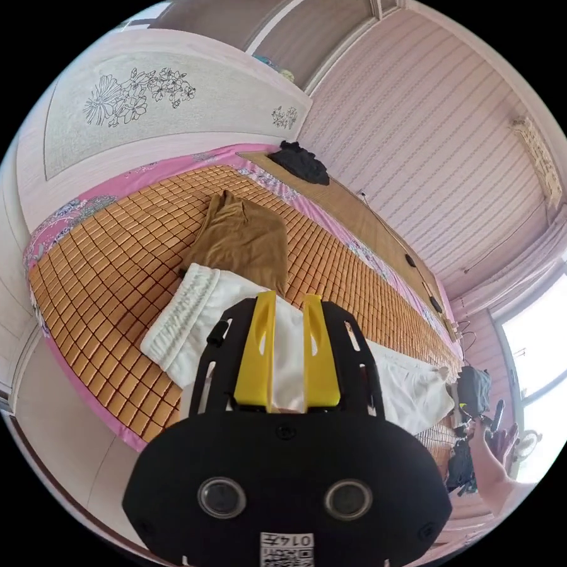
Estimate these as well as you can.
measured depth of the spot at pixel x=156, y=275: 0.32 metres
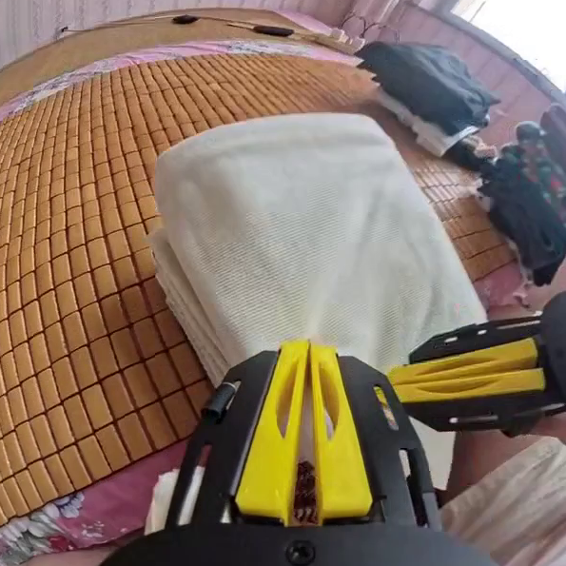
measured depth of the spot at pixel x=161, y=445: 0.21 metres
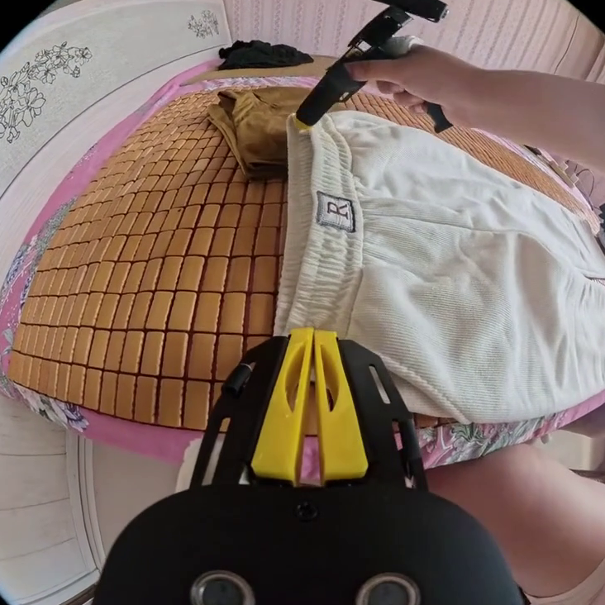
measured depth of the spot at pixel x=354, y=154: 0.26 metres
